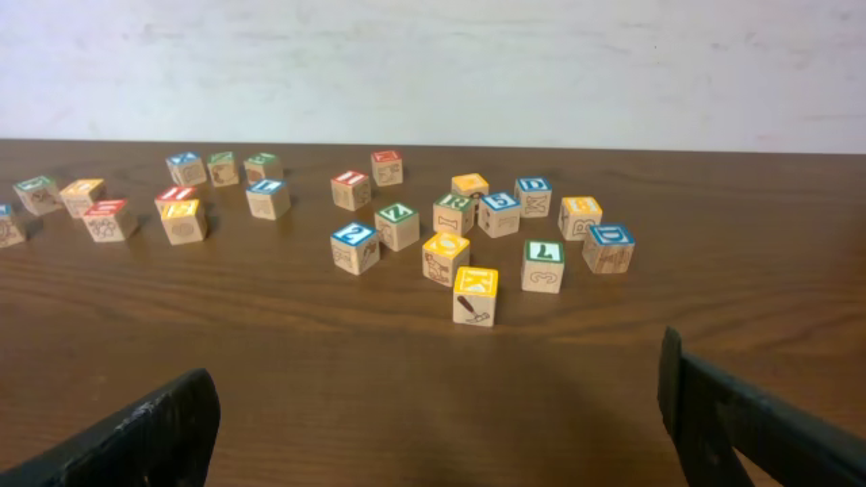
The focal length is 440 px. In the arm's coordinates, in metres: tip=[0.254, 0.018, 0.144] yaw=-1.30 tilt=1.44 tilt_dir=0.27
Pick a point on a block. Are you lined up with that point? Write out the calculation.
Block: at (476, 283)
Where the gripper would land if lowered vertically: below the image
Error right in the image ≈ 0.031 m
Error up in the image ≈ 0.192 m
Image right, in the arm's axes = (cos(yaw), sin(yaw)) = (cos(-1.30), sin(-1.30)) = (0.267, -0.964)
Image up, in the arm's axes = (-sin(yaw), cos(yaw)) = (0.964, 0.267)
Move = error right × image right + error up × image up = 0.031 × (0.267, -0.964) + 0.192 × (0.964, 0.267) = (0.193, 0.021) m
Goal = tip + move = (0.254, 0.018) + (0.193, 0.021) = (0.447, 0.039) m
Distance to move = √(0.193² + 0.021²) = 0.194 m
Lined up (within 0.02 m)? 0.194 ≥ 0.02, so no
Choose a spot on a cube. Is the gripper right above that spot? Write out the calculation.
Cube: at (398, 221)
Where the gripper would land if lowered vertically: below the image
Error right in the image ≈ -0.031 m
Error up in the image ≈ 0.277 m
Image right, in the arm's axes = (cos(yaw), sin(yaw)) = (cos(-1.30), sin(-1.30)) = (0.267, -0.964)
Image up, in the arm's axes = (-sin(yaw), cos(yaw)) = (0.964, 0.267)
Move = error right × image right + error up × image up = -0.031 × (0.267, -0.964) + 0.277 × (0.964, 0.267) = (0.259, 0.104) m
Goal = tip + move = (0.254, 0.018) + (0.259, 0.104) = (0.513, 0.122) m
Distance to move = √(0.259² + 0.104²) = 0.279 m
Lined up (within 0.02 m)? 0.279 ≥ 0.02, so no
